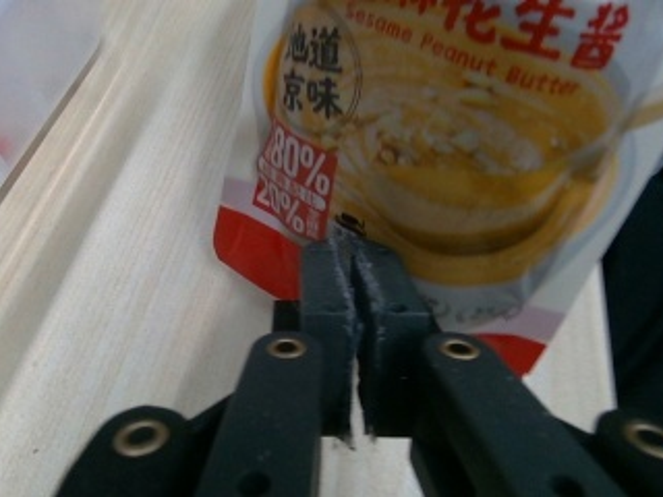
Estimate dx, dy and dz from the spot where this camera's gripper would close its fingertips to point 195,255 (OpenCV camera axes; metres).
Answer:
(-0.046, -0.005, 0.028)

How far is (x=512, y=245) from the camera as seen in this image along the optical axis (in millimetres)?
103

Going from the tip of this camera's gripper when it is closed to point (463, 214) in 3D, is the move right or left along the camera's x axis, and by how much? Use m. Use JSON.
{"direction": "right", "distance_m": 0.026}

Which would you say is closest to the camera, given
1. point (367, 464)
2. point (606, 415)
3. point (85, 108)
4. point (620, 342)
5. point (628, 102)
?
point (606, 415)

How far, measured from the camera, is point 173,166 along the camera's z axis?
6.13 inches

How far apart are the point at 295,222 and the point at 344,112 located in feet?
0.095

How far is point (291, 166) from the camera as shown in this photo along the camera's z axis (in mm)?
100

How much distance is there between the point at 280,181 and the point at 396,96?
3.3cm

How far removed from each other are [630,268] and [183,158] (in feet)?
0.778

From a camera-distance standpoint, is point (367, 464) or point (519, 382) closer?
point (519, 382)

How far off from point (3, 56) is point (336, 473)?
143 millimetres

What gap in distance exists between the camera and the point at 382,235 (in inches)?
3.78

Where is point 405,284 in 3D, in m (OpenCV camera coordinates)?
(0.013, 0.007, 0.083)

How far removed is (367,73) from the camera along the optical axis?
8.5 centimetres

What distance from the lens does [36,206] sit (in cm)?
14.0

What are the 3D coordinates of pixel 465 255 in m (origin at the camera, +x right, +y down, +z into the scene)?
(0.026, 0.001, 0.091)

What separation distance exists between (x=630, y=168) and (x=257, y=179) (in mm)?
80

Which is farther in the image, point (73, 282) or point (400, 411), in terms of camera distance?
point (73, 282)

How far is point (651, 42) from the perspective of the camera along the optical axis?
8.2 centimetres

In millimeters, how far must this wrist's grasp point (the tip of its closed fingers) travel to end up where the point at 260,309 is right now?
36

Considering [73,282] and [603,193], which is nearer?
[603,193]

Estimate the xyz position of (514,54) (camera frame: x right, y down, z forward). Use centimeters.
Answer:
(3.4, -3.7, 8.6)

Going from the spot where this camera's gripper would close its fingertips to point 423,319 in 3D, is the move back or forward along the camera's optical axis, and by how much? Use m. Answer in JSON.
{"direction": "back", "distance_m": 0.038}

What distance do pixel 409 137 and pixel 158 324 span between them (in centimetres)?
8.9

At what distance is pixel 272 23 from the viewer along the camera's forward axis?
9.2 cm

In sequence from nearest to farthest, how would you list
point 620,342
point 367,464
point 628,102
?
point 628,102, point 367,464, point 620,342

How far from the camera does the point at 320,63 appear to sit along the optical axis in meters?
0.089
